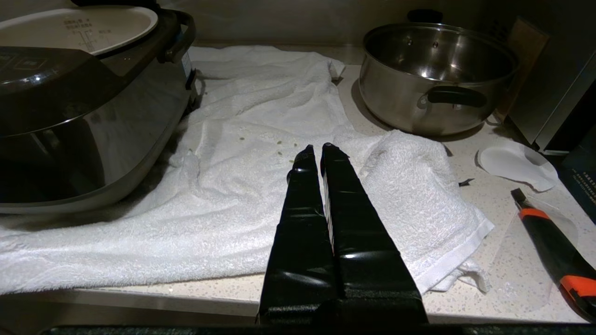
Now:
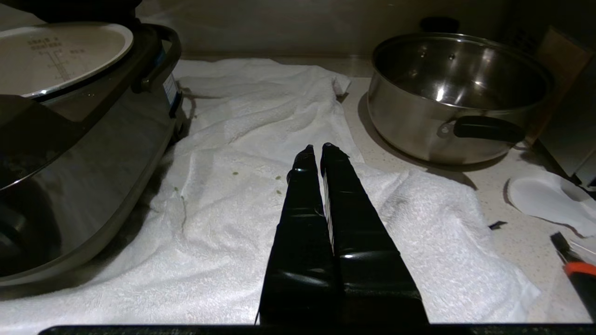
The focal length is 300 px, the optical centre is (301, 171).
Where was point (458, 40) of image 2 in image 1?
[438, 29]
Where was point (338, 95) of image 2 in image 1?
[333, 78]
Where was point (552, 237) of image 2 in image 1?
[512, 192]
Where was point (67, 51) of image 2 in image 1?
[96, 31]
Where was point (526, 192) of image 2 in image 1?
[494, 158]
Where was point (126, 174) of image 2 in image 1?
[153, 128]
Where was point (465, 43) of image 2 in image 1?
[443, 32]
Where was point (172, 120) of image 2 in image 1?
[187, 92]
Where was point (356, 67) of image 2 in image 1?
[351, 55]
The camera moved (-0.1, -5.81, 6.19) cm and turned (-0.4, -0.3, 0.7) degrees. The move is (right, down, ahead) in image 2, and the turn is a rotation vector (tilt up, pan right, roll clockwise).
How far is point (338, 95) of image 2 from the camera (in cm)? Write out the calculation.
In image 1: (333, 78)
Lens distortion: small
Corrected for the turn = (333, 78) rotated by (0.4, 0.3, -0.7) degrees = (334, 75)
Parallax in y = 75 - 95 = -20 px
Pixels from centre = 75 - 171 = -96 px
Depth = (focal length · move down - pixels from centre · move ahead) / parallax = (300 · (-5.81) - (-96) · 6.19) / (-20) = (-1743 - (-594.24)) / (-20) = -1148.76 / (-20) = 57.4 cm
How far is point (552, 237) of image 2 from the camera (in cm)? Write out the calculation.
In image 1: (512, 192)
Lens distortion: small
Corrected for the turn = (512, 192) rotated by (0.4, 0.3, -0.7) degrees = (514, 187)
Parallax in y = 187 - 237 = -50 px
Pixels from centre = 187 - 171 = 16 px
Depth = (focal length · move down - pixels from centre · move ahead) / parallax = (300 · (-5.81) - 16 · 6.19) / (-50) = (-1743 - 99.04) / (-50) = -1842.04 / (-50) = 36.8 cm
